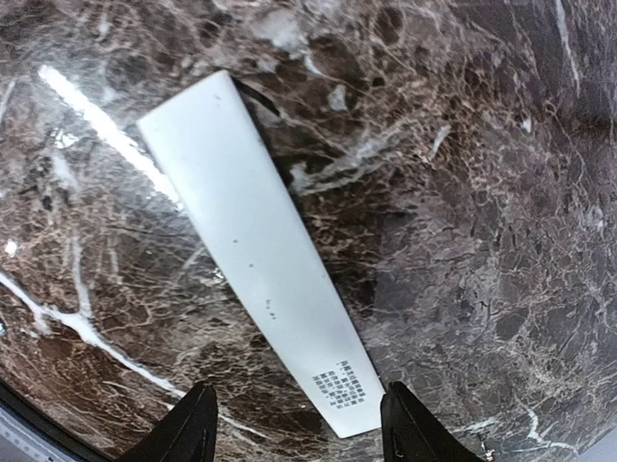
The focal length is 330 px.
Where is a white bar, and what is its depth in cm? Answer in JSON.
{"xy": [204, 141], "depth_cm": 8.2}
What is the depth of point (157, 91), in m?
0.079
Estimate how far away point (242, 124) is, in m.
0.081
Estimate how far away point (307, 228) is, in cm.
9.6
